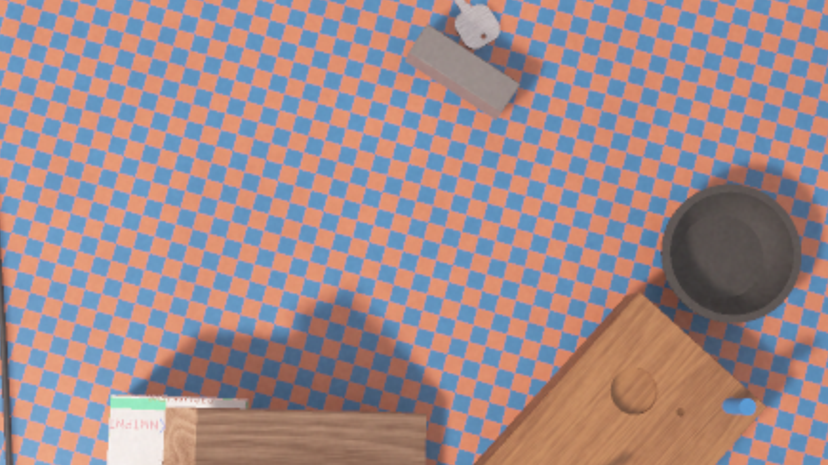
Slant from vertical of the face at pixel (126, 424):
90 degrees
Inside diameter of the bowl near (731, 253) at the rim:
3 inches
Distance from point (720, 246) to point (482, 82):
7 inches
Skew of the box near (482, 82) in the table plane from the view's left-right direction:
33 degrees
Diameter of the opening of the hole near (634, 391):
1 inch
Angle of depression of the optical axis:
83 degrees
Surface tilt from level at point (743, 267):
0 degrees
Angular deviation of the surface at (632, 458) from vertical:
90 degrees
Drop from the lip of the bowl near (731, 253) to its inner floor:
1 inch
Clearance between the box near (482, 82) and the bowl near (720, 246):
5 inches
